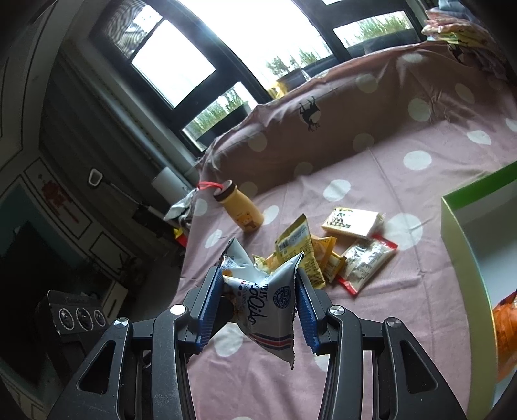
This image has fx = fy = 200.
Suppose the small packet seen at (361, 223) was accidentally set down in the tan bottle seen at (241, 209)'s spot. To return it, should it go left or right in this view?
right
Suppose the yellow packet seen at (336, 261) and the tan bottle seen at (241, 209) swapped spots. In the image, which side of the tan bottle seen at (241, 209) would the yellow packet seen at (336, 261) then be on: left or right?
left
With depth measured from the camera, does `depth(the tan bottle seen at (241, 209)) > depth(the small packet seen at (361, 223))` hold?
yes
